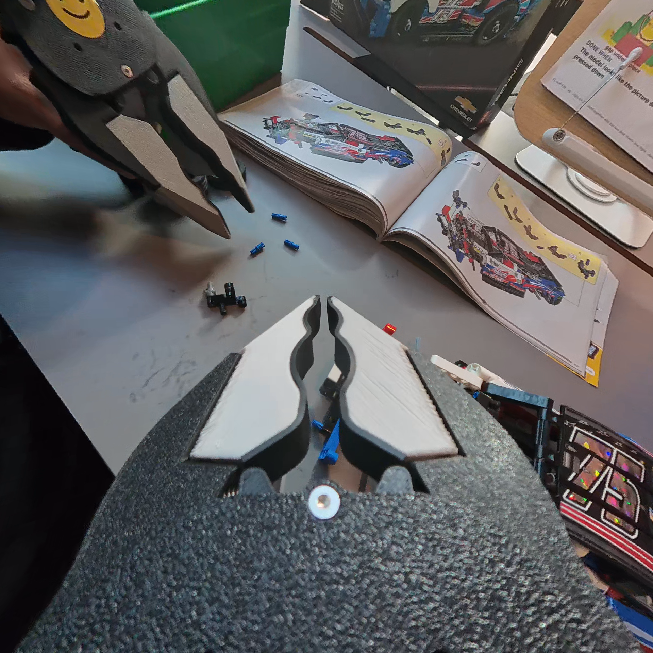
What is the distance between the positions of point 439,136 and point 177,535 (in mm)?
450

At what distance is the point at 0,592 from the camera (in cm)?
17.0

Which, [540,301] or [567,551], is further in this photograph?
[540,301]

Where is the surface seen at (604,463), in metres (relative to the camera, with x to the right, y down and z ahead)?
(0.163, 0.080, 0.161)

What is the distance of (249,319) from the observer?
0.775 ft

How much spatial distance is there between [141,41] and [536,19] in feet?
1.521

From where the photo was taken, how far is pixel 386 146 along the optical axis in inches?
12.91

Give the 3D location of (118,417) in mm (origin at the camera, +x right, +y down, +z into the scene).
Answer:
(-141, 62, 186)

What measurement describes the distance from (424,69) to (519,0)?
0.142m

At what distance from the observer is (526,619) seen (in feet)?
0.127

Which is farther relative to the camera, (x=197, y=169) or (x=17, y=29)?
(x=197, y=169)

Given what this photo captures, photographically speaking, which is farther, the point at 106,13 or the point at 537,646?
the point at 106,13

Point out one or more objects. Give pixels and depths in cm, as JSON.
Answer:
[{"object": "open instruction book", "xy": [388, 198], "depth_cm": 28.5}, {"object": "printed sheet", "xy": [600, 88], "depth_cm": 31.6}, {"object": "pins", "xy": [291, 244], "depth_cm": 27.5}, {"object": "green bin", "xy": [219, 46], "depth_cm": 29.8}]

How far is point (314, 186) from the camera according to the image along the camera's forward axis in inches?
11.85

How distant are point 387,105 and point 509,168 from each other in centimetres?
21.8

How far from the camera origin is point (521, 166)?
434mm

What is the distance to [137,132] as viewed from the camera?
0.181m

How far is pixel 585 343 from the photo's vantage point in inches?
11.65
